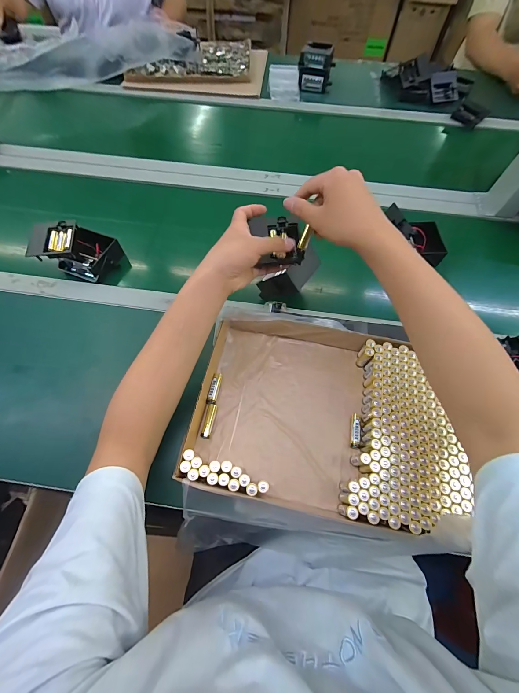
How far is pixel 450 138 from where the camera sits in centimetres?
125.5

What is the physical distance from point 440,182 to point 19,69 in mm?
1632

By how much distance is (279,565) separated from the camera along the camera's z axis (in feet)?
1.340

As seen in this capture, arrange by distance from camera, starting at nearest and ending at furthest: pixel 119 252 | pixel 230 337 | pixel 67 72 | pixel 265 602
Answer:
pixel 265 602 → pixel 230 337 → pixel 119 252 → pixel 67 72

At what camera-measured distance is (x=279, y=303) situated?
512 millimetres

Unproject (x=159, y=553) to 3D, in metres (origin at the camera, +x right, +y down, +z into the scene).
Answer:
(-0.161, 0.334, 0.456)

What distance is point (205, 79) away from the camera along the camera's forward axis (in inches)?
35.78

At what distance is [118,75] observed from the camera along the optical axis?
34.57 inches

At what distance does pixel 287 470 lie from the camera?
0.402m

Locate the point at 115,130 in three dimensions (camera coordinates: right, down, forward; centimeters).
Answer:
(-60.2, -90.1, 118.1)

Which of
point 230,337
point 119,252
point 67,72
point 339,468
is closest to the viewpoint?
point 339,468

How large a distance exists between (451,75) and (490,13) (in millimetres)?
425

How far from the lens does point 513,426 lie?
10.35 inches

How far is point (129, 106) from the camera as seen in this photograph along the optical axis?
3.702 ft

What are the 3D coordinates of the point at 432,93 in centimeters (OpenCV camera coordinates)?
(51.4, -75.2, 84.1)

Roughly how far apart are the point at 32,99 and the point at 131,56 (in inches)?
14.43

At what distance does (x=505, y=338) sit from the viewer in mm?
462

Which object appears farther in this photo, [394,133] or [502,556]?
[394,133]

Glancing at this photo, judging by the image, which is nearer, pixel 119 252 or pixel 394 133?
pixel 119 252

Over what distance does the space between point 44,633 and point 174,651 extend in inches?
3.86

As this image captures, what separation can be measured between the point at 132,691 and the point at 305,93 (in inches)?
50.27

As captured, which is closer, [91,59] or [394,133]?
[91,59]

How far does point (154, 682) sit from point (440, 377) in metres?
0.357
